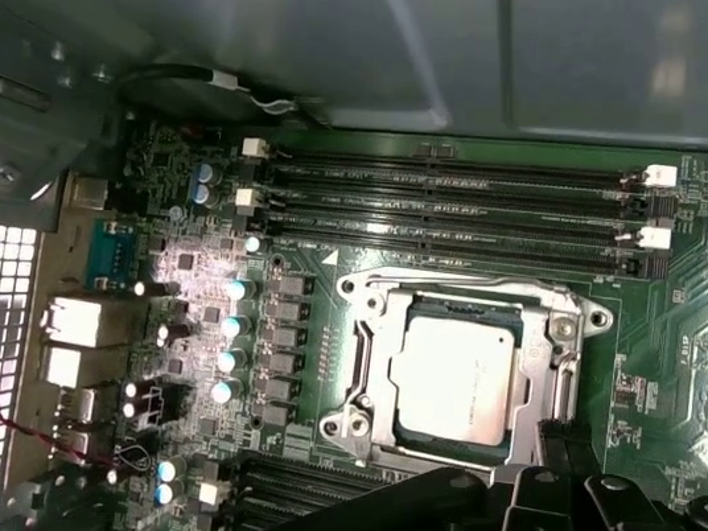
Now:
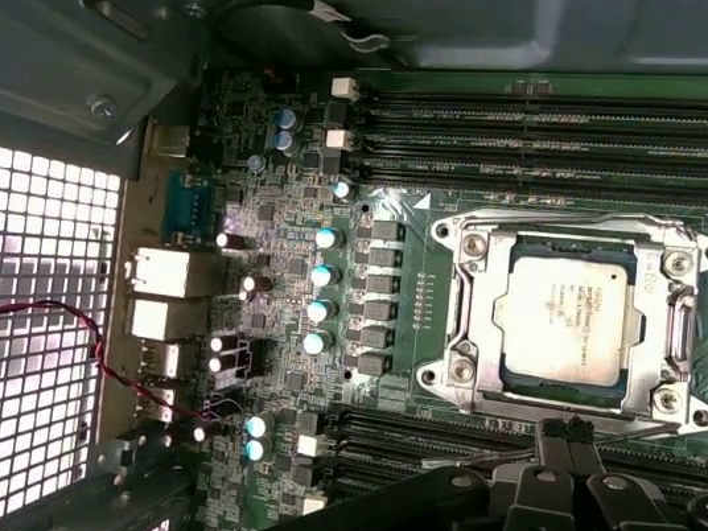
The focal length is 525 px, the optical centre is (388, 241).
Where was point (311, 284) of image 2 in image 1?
[223, 334]
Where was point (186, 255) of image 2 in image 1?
[98, 306]
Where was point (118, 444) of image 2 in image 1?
[29, 487]
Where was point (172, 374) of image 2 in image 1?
[87, 418]
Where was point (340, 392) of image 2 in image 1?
[248, 439]
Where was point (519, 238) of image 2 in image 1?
[417, 297]
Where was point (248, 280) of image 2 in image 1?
[163, 329]
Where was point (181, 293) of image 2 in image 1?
[93, 343]
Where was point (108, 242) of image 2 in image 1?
[22, 293]
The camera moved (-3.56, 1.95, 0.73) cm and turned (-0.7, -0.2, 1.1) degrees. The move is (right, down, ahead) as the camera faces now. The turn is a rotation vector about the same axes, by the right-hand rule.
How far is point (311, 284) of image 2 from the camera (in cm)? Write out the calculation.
In image 1: (223, 334)
Lens distortion: small
With the camera's turn undone = (223, 334) rotated by (0.7, 0.2, -1.1) degrees = (227, 330)
Parallax in x = 227 − 311 = -84 px
Pixels from centre = 227 − 388 = -161 px
Depth = (focal length × move right − pixels from centre × move ahead) / parallax = (525 × (-3.56) − (-161) × 0.73) / (-84) = (-1869 − (-117.53)) / (-84) = -1751.47 / (-84) = 20.9 cm
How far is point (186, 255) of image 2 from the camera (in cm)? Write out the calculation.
In image 1: (98, 306)
Lens distortion: small
With the camera's turn undone = (98, 306) rotated by (0.7, 0.2, -1.1) degrees = (102, 305)
Parallax in x = 102 − 186 = -84 px
Pixels from centre = 102 − 388 = -286 px
Depth = (focal length × move right − pixels from centre × move ahead) / parallax = (525 × (-3.56) − (-286) × 0.73) / (-84) = (-1869 − (-208.78)) / (-84) = -1660.22 / (-84) = 19.8 cm
